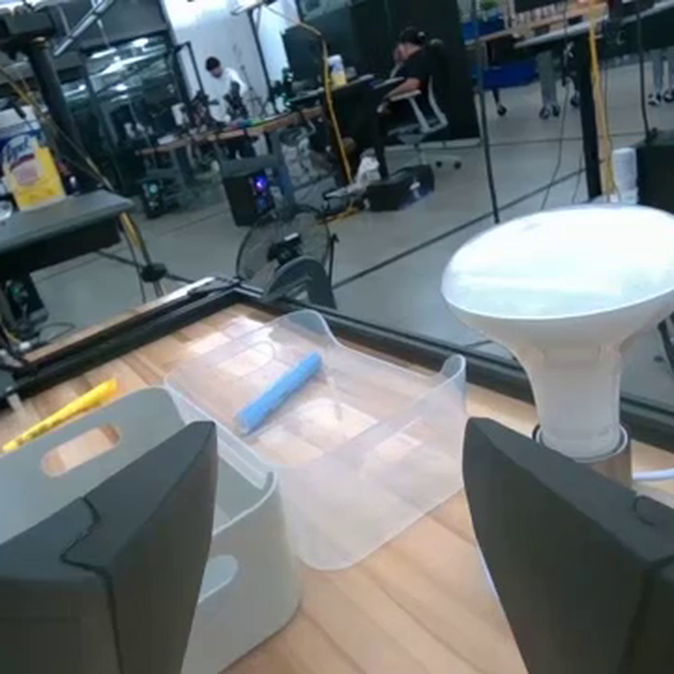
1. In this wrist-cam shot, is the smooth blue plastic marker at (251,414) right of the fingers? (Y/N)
N
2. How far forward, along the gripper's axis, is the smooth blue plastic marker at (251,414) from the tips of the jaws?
36.7 centimetres
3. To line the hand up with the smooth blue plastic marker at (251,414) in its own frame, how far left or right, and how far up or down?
left 4.5 centimetres; down 18.6 centimetres
